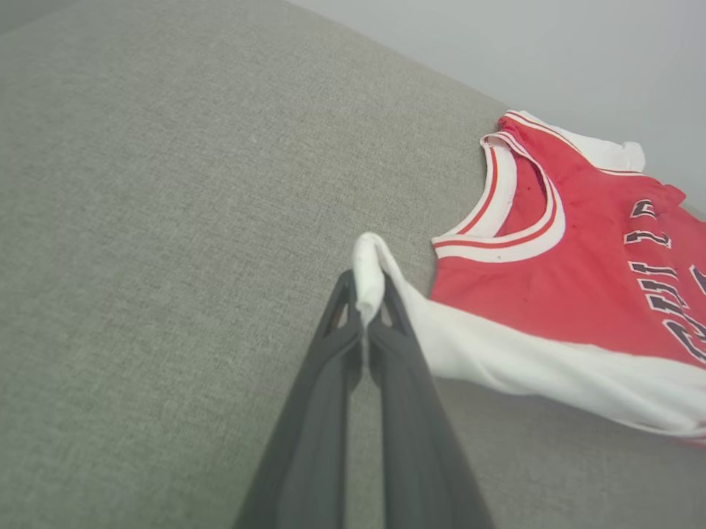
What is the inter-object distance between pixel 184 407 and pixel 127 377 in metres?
0.03

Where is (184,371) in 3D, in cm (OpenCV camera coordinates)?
(-7.1, 4.5, 15.9)

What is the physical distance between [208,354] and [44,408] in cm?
6.0

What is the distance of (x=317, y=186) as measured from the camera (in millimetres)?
229

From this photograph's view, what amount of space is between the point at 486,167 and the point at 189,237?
233 mm

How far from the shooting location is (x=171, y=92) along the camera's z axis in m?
0.25

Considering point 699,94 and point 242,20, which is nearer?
point 242,20

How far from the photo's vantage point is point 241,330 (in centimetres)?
17.2

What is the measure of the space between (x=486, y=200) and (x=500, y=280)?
0.239 ft

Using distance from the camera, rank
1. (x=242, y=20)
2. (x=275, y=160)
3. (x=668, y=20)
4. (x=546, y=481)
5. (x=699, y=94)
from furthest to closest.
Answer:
1. (x=699, y=94)
2. (x=668, y=20)
3. (x=242, y=20)
4. (x=275, y=160)
5. (x=546, y=481)

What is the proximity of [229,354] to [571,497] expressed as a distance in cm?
18.4

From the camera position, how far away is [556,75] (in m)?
0.51

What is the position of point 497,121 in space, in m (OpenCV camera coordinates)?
(0.148, -0.147, 0.354)

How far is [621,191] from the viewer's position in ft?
1.01

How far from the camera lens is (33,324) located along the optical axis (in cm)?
15.4

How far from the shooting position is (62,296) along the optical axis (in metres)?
0.16

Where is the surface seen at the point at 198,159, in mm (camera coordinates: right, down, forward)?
(-91, -62, 218)

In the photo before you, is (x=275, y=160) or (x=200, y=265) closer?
(x=200, y=265)

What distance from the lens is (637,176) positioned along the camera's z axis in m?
0.33

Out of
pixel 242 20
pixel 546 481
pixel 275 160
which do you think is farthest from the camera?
pixel 242 20

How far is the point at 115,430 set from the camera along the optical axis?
14.4 centimetres

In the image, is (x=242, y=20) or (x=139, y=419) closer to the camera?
(x=139, y=419)
